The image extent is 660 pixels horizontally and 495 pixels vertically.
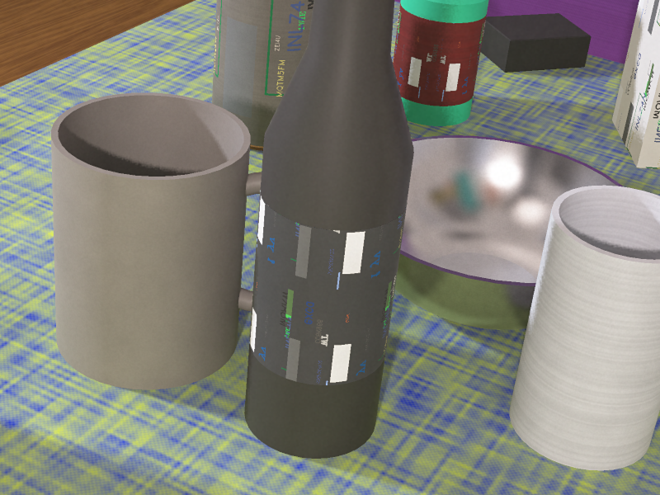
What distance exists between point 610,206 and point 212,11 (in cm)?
52.4

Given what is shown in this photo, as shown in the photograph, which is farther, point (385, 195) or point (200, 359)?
point (200, 359)

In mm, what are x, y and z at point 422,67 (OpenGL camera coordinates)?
(62, 120, -824)

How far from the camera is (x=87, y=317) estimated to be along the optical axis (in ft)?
1.817

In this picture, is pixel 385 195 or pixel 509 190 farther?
pixel 509 190

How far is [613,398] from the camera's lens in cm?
52.7

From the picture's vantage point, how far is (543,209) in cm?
70.1

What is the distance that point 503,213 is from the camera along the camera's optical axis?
0.707 metres

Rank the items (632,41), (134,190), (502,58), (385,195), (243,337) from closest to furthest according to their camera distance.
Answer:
(385,195), (134,190), (243,337), (632,41), (502,58)

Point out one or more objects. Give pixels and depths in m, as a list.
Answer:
- mug (149, 238): 0.526 m

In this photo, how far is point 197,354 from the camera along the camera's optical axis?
22.35 inches

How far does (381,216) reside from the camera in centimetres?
48.2

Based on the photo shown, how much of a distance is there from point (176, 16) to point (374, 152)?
54.8 cm

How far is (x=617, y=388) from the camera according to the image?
0.524m

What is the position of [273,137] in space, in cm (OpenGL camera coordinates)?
(-2.2, 4.3, -47.9)

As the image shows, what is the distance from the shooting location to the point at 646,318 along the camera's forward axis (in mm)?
506

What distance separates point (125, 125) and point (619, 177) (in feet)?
1.170

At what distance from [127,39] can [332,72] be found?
50.0cm
